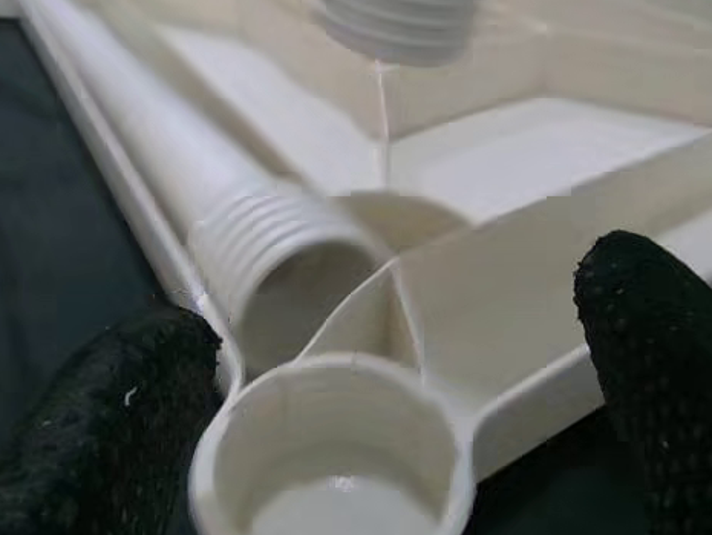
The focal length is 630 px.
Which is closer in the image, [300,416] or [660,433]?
[660,433]

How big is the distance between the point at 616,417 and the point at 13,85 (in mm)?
356

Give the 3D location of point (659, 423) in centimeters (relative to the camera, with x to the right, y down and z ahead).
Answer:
(3.6, 1.9, 7.3)

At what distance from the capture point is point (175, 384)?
84mm

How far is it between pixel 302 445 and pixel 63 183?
0.600 feet

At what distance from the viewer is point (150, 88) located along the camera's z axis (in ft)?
0.848

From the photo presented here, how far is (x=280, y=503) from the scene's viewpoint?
5.29 inches

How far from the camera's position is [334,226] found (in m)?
0.150

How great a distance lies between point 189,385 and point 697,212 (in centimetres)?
18.1

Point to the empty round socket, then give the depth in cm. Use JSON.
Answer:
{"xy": [337, 492], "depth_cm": 13.7}

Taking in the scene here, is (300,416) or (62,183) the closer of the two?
(300,416)

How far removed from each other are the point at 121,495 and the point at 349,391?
0.233 feet

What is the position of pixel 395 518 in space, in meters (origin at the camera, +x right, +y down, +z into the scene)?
(0.009, 0.054, 0.133)

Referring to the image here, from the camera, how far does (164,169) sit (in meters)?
0.215

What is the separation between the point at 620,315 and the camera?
0.083 meters

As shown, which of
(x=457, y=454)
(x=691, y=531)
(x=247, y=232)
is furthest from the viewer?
(x=247, y=232)

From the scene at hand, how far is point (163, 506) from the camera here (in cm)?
7.7

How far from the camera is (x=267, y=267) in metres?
0.145
